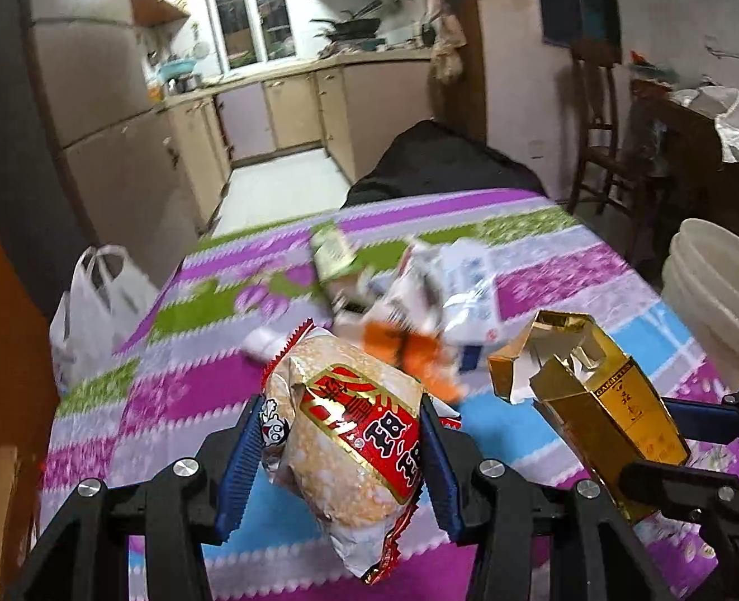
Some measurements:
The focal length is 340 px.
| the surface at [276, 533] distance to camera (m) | 0.175 |
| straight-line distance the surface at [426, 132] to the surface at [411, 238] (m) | 1.226 |
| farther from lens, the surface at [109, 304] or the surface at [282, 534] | surface at [109, 304] |
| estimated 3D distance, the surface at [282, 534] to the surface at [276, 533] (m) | 0.004 |
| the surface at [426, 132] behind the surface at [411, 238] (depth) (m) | 0.996 |
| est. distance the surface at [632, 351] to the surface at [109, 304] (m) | 0.820 |
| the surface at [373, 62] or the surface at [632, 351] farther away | surface at [373, 62] |
